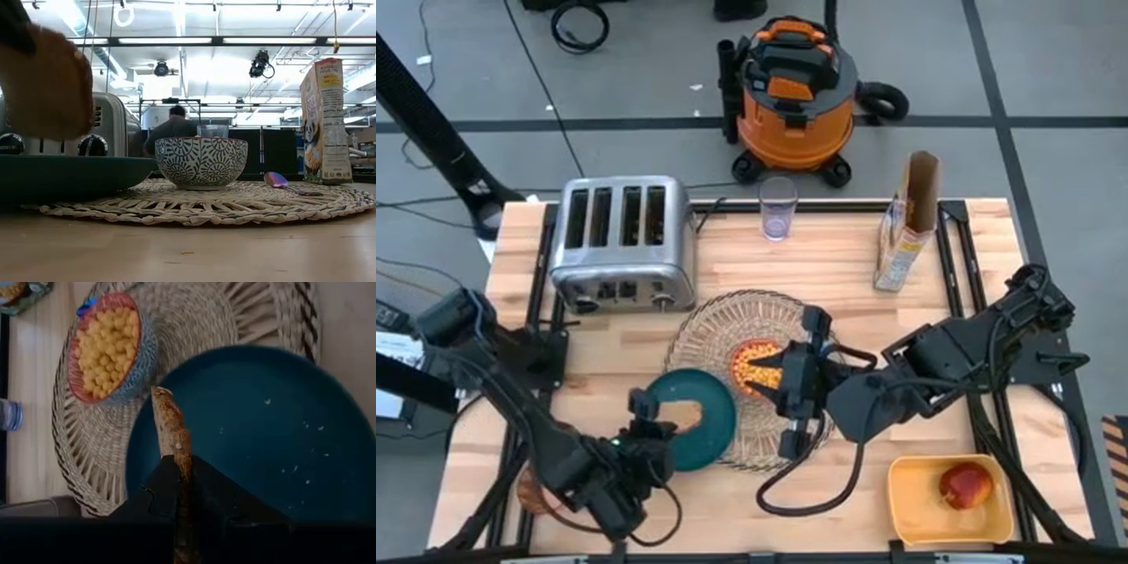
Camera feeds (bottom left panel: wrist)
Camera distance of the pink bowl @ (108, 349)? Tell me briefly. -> The pink bowl @ (108, 349) sits 10.1 inches from the camera.
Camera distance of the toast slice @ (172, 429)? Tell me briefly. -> The toast slice @ (172, 429) sits 4.3 inches from the camera.
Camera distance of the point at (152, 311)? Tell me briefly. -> The point at (152, 311) sits 12.4 inches from the camera.
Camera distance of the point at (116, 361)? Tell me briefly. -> The point at (116, 361) sits 10.5 inches from the camera.
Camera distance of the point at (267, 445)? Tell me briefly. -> The point at (267, 445) sits 8.3 inches from the camera.
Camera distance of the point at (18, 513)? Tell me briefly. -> The point at (18, 513) sits 11.9 inches from the camera.
